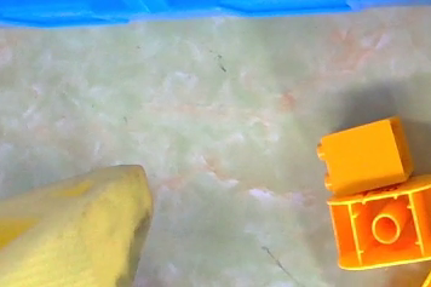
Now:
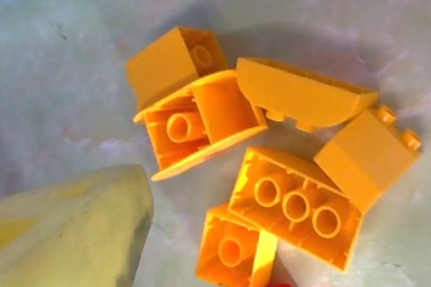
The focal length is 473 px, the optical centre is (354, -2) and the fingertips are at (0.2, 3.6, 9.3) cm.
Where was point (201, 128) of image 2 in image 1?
[412, 237]
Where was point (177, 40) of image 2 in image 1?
[387, 134]
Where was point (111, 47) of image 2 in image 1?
[278, 96]
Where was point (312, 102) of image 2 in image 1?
out of view
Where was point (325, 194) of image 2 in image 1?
out of view
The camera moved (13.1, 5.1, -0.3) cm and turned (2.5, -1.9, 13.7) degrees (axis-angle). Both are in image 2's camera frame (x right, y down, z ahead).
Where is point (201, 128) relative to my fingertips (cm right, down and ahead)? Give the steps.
Same point in image 1: (412, 237)
Lens distortion: small
Without the rotation = (412, 237) rotated by (-2.5, 1.9, -13.7) degrees = (489, 242)
Parallax in x = 489 − 201 = 288 px
Pixels from centre = 489 − 354 = 135 px
Depth = (focal length × move right − pixels from centre × move ahead) / parallax = (473 × 13.1 − 135 × (-0.3)) / 288 = (6196.3 − (-40.5)) / 288 = 6236.8 / 288 = 21.7 cm
Right of the camera = (x − centre x) × depth / focal length = (201 − 354) × 21.7 / 473 = -7.0 cm
Down from the camera = (y − centre y) × depth / focal length = (128 − (-2)) × 21.7 / 473 = 6.0 cm
Offset = (right, down, depth) − fingertips = (-7.0, 6.0, 21.7) − (0.2, 3.6, 9.3) = (-7.2, 2.4, 12.4) cm
Between the fingers? no
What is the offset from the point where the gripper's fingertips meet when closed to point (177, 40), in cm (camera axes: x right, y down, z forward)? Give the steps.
Same point in image 1: (387, 134)
Lens distortion: small
Without the rotation = (387, 134) rotated by (-2.5, 1.9, -13.7) degrees = (438, 143)
Parallax in x = 438 − 177 = 261 px
Pixels from centre = 438 − 354 = 84 px
Depth = (focal length × move right − pixels from centre × move ahead) / parallax = (473 × 13.1 − 84 × (-0.3)) / 261 = (6196.3 − (-25.2)) / 261 = 6221.5 / 261 = 23.8 cm
Right of the camera = (x − centre x) × depth / focal length = (177 − 354) × 23.8 / 473 = -8.9 cm
Down from the camera = (y − centre y) × depth / focal length = (40 − (-2)) × 23.8 / 473 = 2.1 cm
Offset = (right, down, depth) − fingertips = (-8.9, 2.1, 23.8) − (0.2, 3.6, 9.3) = (-9.1, -1.5, 14.5) cm
Between the fingers? no
